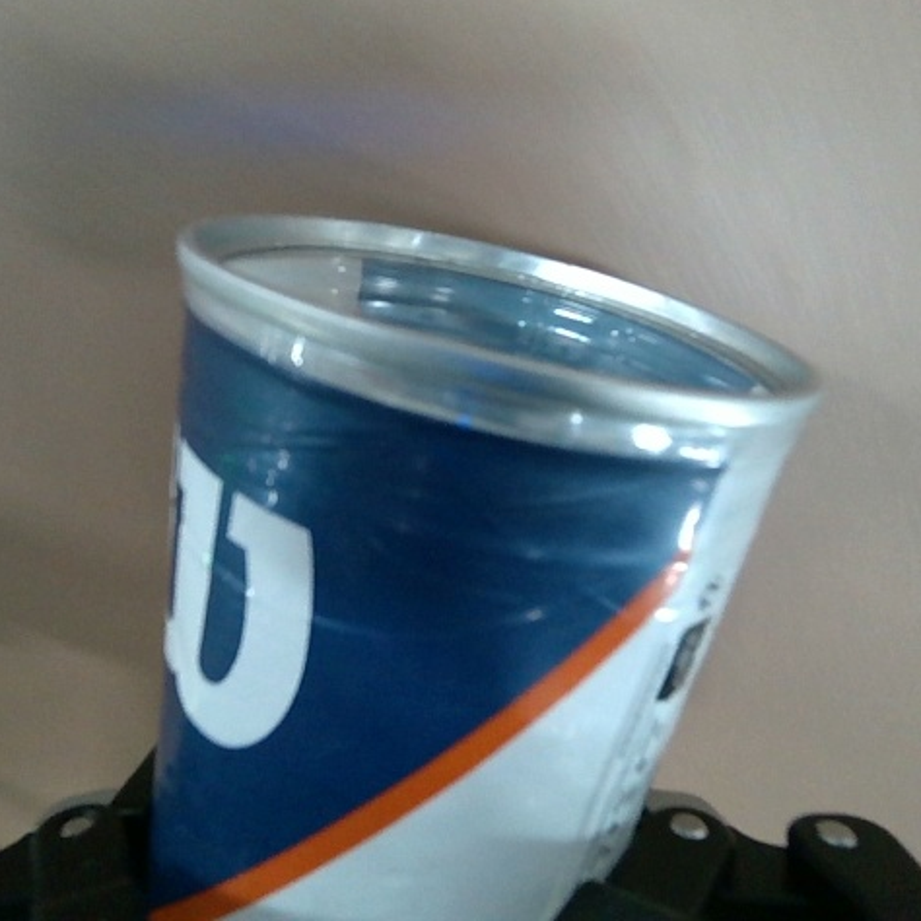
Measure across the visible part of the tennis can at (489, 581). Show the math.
Real size: about 7.7 cm
Opposite edges: (173, 566), (729, 593)
Size in the image = sqrt((729 - 173)^2 + (593 - 566)^2) = 557 px
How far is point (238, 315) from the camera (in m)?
0.092
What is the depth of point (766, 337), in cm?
13.4
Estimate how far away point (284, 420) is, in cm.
8.7
